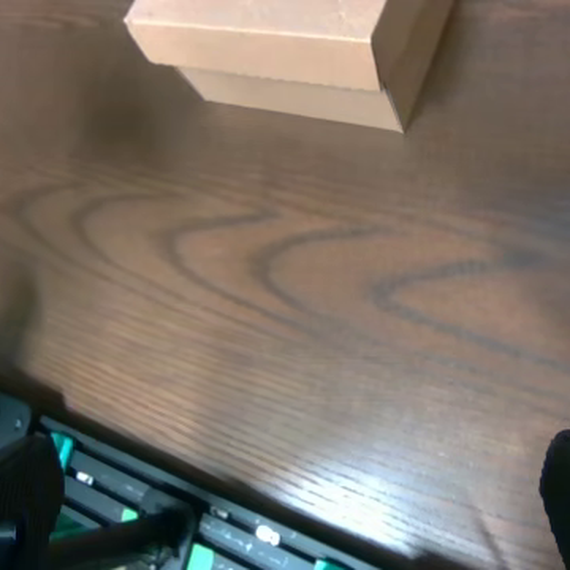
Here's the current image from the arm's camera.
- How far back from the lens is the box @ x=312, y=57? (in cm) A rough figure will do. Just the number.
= 32
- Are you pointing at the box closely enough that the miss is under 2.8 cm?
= No.
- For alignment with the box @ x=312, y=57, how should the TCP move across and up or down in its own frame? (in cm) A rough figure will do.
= right: 1 and up: 7
